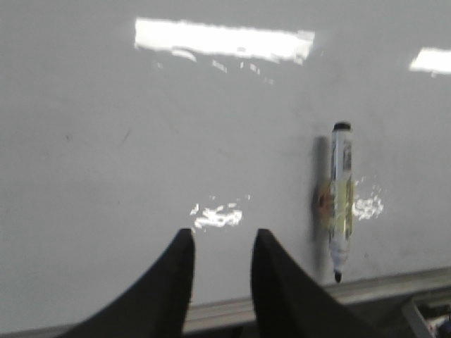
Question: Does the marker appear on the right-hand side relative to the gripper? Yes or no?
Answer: yes

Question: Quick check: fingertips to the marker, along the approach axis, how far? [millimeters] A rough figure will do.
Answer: approx. 139 millimetres

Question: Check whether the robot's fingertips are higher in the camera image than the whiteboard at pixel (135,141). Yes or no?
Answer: no

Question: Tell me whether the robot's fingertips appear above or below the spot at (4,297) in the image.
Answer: above

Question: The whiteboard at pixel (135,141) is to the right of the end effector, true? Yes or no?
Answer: no

